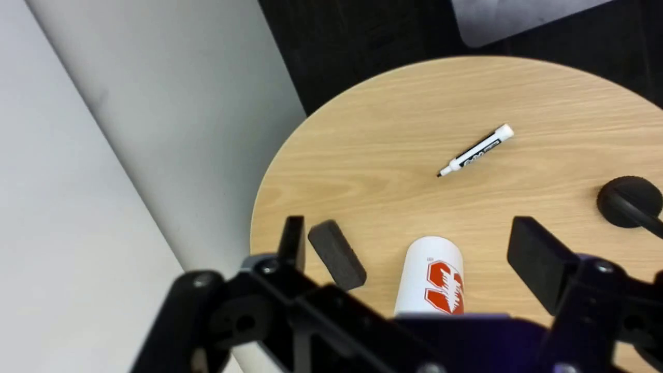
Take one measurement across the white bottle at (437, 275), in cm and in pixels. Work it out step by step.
Actual size ≈ 8.8 cm
Edges: (401, 275), (463, 275)
Size in pixels = 463 − 401 = 62 px
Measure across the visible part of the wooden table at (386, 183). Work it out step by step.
Actual size ≈ 49.6 cm
Edges: (264, 177), (596, 194)
Size in pixels = √((596 − 264)² + (194 − 177)²) = 332 px
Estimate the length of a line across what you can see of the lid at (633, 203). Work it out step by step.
Actual size ≈ 6.9 cm
Edges: (626, 228), (641, 177)
Size in pixels = √((641 − 626)² + (228 − 177)²) = 53 px
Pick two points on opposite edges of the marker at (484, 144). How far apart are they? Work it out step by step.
Actual size ≈ 11.7 cm
Edges: (437, 175), (511, 128)
Size in pixels = √((511 − 437)² + (175 − 128)²) = 88 px
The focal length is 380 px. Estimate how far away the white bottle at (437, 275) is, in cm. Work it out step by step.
Distance = focal length × actual size / size in pixels = 380 × 8.8 / 62 = 53.9 cm
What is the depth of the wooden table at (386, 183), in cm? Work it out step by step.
Distance = focal length × actual size / size in pixels = 380 × 49.6 / 332 = 56.8 cm
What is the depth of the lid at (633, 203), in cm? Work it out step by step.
Distance = focal length × actual size / size in pixels = 380 × 6.9 / 53 = 49.5 cm
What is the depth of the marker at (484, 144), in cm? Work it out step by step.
Distance = focal length × actual size / size in pixels = 380 × 11.7 / 88 = 50.5 cm
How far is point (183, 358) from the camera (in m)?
0.080
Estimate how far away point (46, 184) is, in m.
0.495
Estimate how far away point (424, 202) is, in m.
0.593
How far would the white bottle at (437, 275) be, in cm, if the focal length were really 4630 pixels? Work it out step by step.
Distance = focal length × actual size / size in pixels = 4630 × 8.8 / 62 = 657.2 cm
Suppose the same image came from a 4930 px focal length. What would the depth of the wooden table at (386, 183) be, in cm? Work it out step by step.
Distance = focal length × actual size / size in pixels = 4930 × 49.6 / 332 = 736.5 cm
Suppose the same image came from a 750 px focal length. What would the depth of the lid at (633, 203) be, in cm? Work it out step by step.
Distance = focal length × actual size / size in pixels = 750 × 6.9 / 53 = 97.6 cm
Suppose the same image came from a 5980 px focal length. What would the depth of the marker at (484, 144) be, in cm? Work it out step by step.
Distance = focal length × actual size / size in pixels = 5980 × 11.7 / 88 = 795.1 cm
